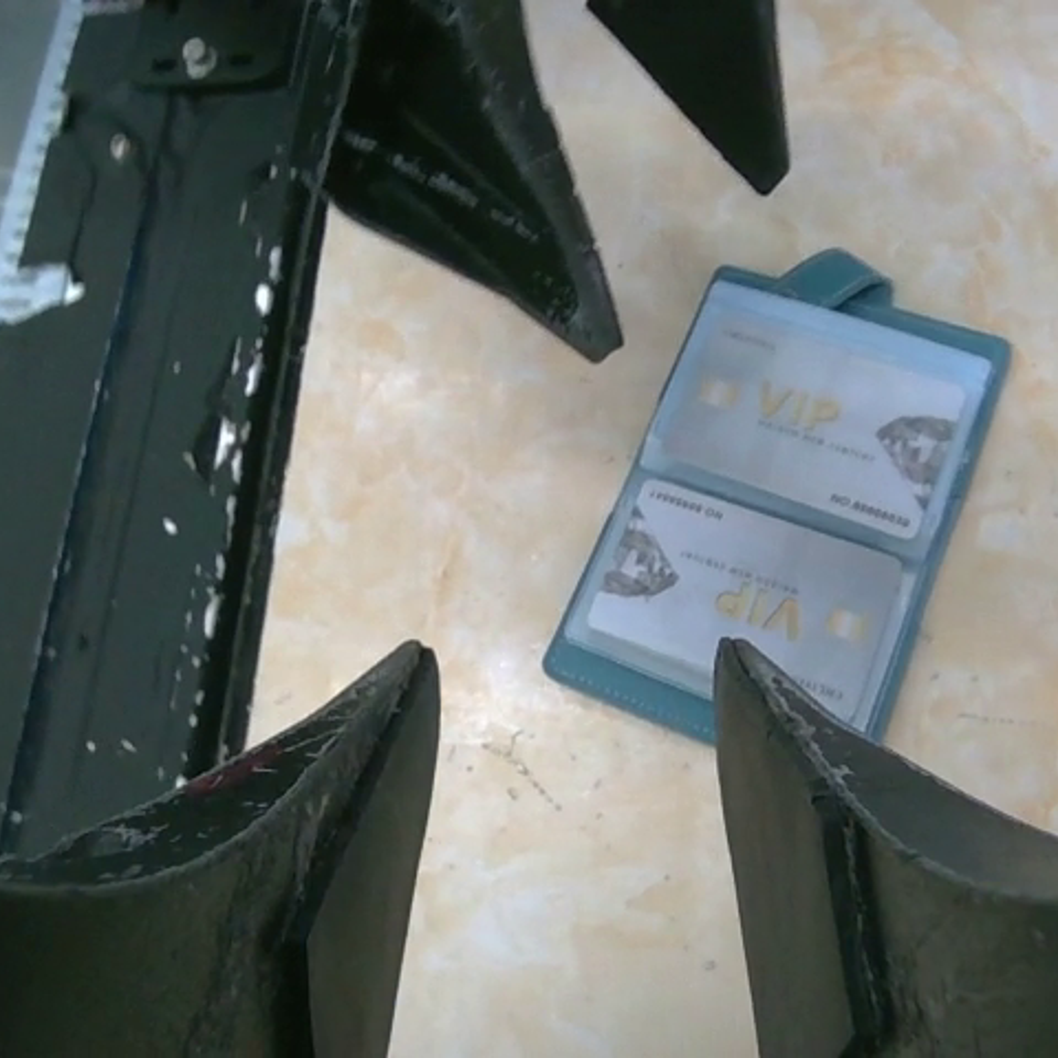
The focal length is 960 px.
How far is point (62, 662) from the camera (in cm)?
33.3
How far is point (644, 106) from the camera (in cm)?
37.0
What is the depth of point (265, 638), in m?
0.328
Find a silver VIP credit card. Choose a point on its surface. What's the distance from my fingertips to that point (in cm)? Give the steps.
Where the fingertips would meet: pixel (574, 667), depth ≈ 14.9 cm
Silver VIP credit card: pixel (713, 574), depth ≈ 29.8 cm
Ahead = object depth − fingertip depth = 29.8 − 14.9 = 14.9 cm
Right of the fingertips ≈ 3.9 cm
Down from the fingertips ≈ -0.8 cm
Straight-line distance = √(ahead² + right² + down²) = √(14.9² + 3.9² + (-0.8)²) = 15.4 cm
